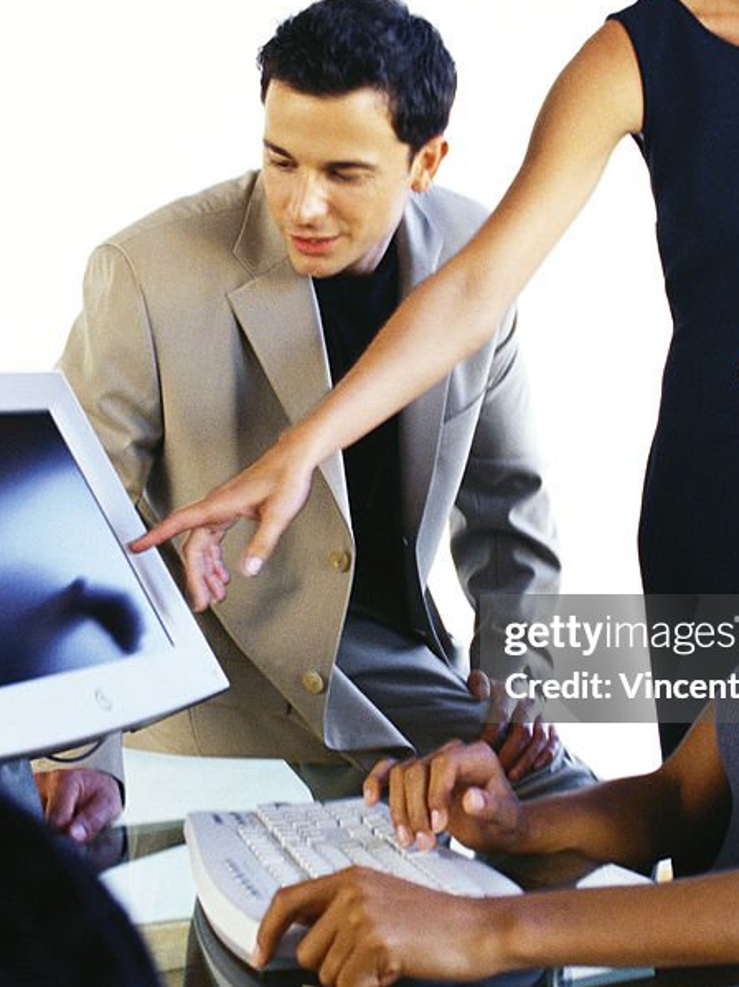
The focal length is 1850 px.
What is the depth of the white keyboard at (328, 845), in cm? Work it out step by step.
Endpoints: (220, 940), (497, 870)
True span ≈ 19.4 cm
Apparent span = √((497 − 220)² + (940 − 870)²) = 286 px
Distance = focal length × true span ÷ apparent span = 1850 × 19.4 ÷ 286 = 125.5 cm
